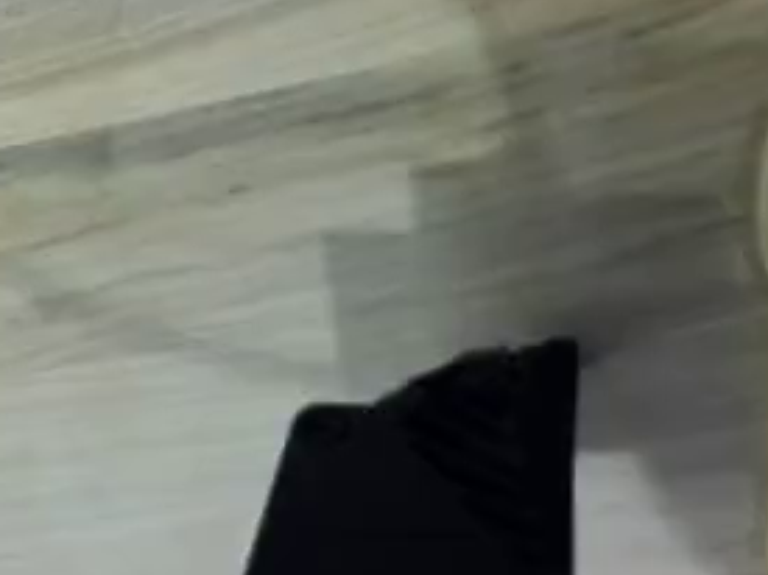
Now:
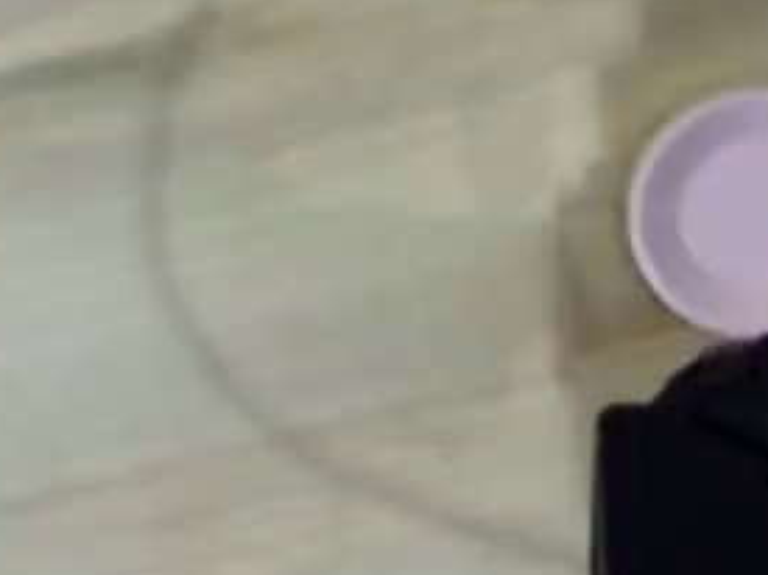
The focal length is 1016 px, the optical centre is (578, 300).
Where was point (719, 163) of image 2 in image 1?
out of view
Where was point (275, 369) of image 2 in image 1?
[619, 532]
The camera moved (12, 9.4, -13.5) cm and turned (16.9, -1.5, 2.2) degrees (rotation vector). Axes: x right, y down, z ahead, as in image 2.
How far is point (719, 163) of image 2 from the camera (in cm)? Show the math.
In image 1: out of view, so can't triangulate
Depth by eye ≈ 32.1 cm
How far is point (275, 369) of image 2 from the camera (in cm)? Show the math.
In image 1: (619, 532)
Lens distortion: small
Without the rotation = (619, 532) rotated by (-16.9, 1.5, -2.2) degrees = (669, 879)
Parallax in y = 879 − 369 = 510 px
Pixels from centre = 879 − 300 = 579 px
Depth = (focal length × move down − pixels from centre × move ahead) / parallax = (1016 × 9.4 − 579 × (-13.5)) / 510 = (9550.4 − (-7816.5)) / 510 = 17366.9 / 510 = 34.1 cm
